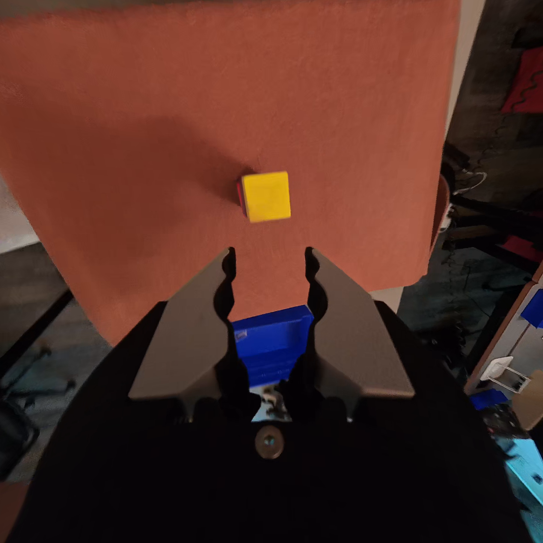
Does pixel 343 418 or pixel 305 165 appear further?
pixel 305 165

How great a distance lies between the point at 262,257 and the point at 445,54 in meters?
0.233

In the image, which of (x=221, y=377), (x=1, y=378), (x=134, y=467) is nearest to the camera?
(x=134, y=467)

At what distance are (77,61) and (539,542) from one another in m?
7.086

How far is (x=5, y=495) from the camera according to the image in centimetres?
17.5

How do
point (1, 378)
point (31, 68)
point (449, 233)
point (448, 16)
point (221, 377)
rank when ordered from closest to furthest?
point (221, 377) < point (31, 68) < point (448, 16) < point (1, 378) < point (449, 233)

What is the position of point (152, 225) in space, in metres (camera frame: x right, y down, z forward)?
(-0.105, -0.041, 0.217)

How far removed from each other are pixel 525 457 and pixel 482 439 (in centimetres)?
684.9

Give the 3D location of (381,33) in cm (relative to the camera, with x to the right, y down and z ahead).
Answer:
(8.7, -18.9, 19.3)

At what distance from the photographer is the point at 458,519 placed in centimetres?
3.9

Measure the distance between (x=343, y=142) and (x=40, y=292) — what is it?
206.9 centimetres

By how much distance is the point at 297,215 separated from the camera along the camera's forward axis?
241 mm

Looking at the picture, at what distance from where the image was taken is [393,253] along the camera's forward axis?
27.4cm

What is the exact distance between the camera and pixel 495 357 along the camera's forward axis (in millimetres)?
1585

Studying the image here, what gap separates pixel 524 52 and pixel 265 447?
228.1 cm

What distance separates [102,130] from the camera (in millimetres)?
187

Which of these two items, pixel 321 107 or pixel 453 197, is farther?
pixel 453 197

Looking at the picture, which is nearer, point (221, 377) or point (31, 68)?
point (221, 377)

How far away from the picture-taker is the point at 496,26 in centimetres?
126.6

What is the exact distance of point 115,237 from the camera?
213 mm

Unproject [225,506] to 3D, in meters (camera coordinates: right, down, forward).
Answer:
(-0.008, 0.040, 0.041)

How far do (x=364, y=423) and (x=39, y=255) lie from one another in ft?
6.519

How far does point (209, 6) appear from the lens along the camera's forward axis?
17.4 cm
